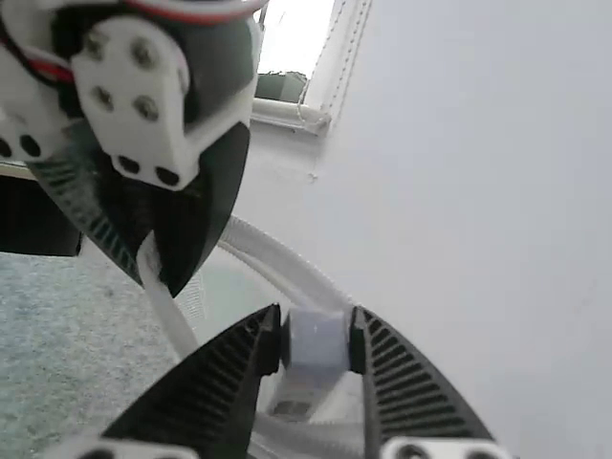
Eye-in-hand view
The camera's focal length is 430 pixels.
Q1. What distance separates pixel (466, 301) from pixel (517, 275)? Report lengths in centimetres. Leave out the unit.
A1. 4.9

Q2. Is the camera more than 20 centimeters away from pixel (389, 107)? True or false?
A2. true

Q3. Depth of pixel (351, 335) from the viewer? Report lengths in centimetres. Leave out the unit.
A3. 11.7

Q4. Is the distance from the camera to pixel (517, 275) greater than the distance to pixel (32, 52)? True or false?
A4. true

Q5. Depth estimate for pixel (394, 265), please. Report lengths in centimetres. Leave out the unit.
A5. 43.6

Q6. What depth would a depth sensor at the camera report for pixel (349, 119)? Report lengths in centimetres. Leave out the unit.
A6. 50.5

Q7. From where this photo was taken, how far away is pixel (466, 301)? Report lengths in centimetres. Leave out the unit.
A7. 38.5

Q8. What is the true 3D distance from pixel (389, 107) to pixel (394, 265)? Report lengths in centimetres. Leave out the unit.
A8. 17.3

